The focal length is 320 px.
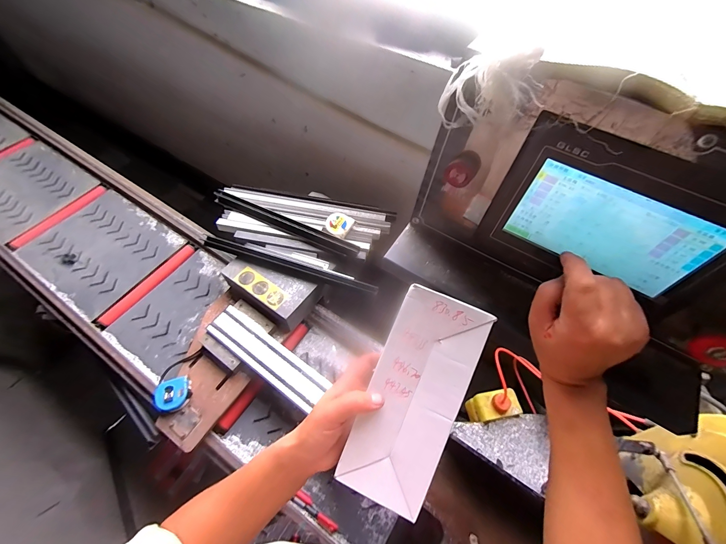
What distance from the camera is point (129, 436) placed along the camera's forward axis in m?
1.276

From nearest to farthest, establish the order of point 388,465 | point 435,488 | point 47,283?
point 388,465, point 435,488, point 47,283

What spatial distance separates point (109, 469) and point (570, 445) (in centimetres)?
164.6

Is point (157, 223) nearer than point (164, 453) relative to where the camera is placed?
Yes

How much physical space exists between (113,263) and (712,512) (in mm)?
1320

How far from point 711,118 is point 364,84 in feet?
3.256

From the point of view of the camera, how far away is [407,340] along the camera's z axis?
0.336 metres

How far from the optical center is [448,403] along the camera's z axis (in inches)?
12.67

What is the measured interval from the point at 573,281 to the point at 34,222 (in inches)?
57.80

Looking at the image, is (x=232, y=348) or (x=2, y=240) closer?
(x=232, y=348)

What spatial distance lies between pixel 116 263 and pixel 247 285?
0.475m

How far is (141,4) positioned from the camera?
1067 millimetres

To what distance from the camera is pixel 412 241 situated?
40.9 centimetres

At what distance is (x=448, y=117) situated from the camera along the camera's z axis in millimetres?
310

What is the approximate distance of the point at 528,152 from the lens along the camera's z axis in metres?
0.289

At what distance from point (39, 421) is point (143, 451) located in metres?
0.496

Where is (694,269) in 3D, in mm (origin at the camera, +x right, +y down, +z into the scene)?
(291, -2, 280)

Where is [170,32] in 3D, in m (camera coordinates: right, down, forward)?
(-0.707, -0.880, 1.170)

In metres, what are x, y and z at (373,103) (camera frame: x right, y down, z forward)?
(0.035, -0.564, 1.068)

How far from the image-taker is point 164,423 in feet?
2.265

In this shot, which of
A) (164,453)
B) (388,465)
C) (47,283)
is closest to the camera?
(388,465)

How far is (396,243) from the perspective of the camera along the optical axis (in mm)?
410

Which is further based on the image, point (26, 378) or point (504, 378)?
point (26, 378)
